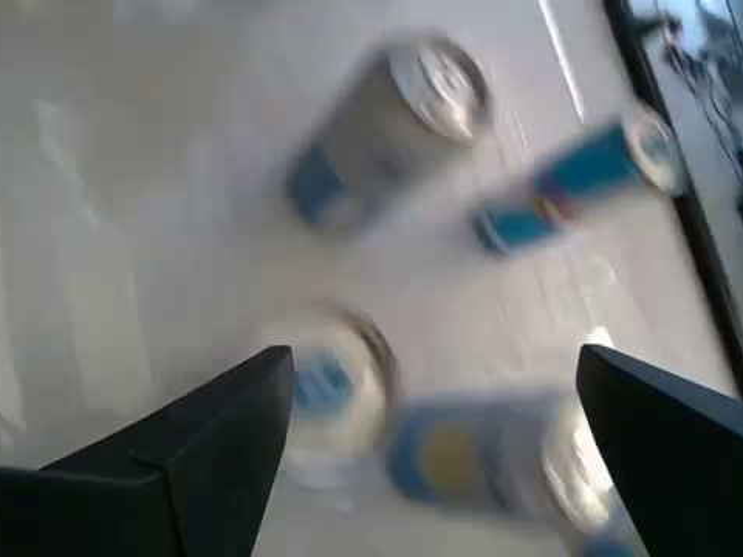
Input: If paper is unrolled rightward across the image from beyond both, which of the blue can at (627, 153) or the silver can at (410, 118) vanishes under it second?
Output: The blue can
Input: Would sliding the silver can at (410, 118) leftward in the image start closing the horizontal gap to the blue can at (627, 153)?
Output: No
